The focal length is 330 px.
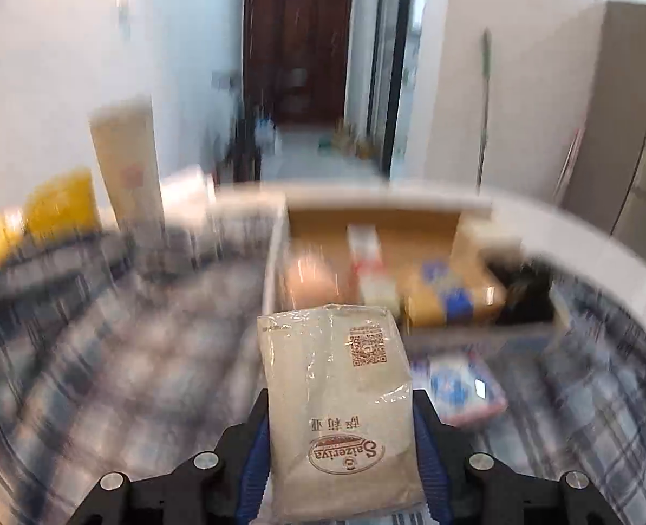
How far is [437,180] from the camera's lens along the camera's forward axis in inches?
61.06

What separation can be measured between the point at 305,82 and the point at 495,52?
113.64 inches

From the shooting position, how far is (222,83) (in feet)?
8.368

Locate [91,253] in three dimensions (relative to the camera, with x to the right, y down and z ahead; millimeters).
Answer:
(-221, -17, 262)

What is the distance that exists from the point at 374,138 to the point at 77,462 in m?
3.003

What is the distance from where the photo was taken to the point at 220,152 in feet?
8.811

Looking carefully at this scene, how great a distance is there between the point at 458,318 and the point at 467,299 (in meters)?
0.015

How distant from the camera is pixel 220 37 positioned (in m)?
2.265

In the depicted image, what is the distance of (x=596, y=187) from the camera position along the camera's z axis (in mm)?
1314

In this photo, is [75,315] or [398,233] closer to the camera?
[75,315]

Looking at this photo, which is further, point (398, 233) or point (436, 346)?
point (398, 233)

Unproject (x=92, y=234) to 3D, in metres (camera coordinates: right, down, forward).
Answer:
(-0.245, -0.039, 0.294)

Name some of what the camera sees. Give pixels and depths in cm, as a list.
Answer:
- plaid shirt (74, 379): 19.4 cm
- cardboard box (279, 250): 27.5 cm
- cream napkin pack (339, 413): 9.9 cm

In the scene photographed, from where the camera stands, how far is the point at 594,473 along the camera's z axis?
13.3cm

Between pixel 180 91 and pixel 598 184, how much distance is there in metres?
2.326

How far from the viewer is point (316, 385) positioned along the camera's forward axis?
105 mm

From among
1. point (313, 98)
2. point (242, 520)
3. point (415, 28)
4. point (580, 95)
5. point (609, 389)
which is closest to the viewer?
point (242, 520)

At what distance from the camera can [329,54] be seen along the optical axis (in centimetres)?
341.8
